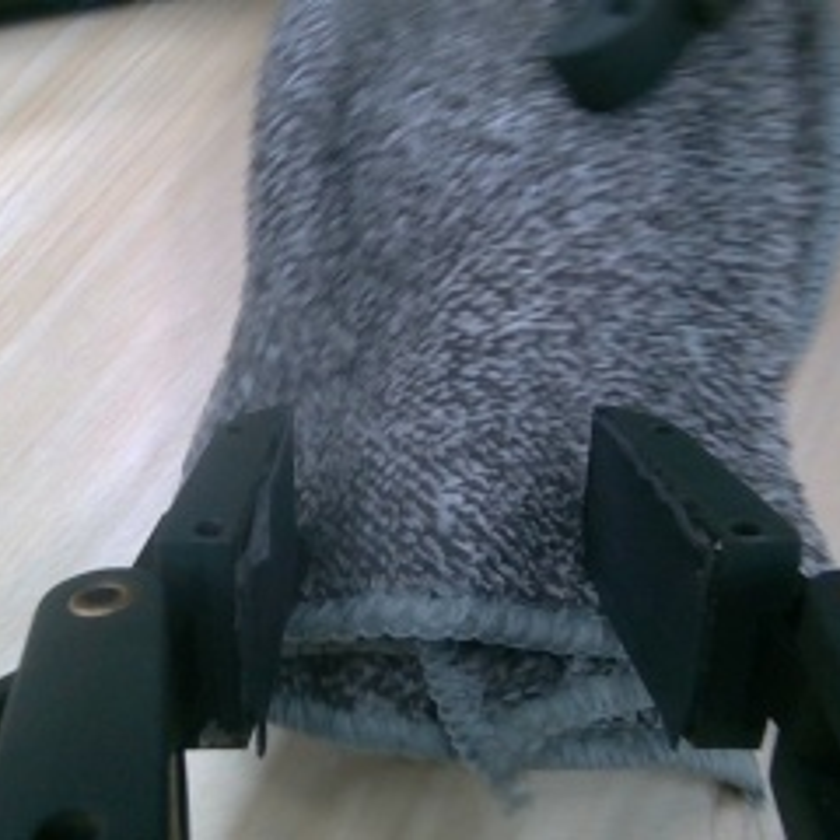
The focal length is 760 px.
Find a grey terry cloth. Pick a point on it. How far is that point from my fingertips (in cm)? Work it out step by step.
Where the fingertips would meet: at (433, 471), depth ≈ 11.4 cm
Grey terry cloth: at (533, 260), depth ≈ 10.0 cm
Ahead = object depth - fingertip depth = 10.0 - 11.4 = -1.4 cm
Right of the fingertips ≈ 1.2 cm
Down from the fingertips ≈ -2.8 cm
Total distance = sqrt(ahead^2 + right^2 + down^2) = sqrt((-1.4)^2 + 1.2^2 + (-2.8)^2) = 3.4 cm
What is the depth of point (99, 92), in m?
0.164
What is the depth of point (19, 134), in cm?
15.9
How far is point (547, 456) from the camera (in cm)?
9.1
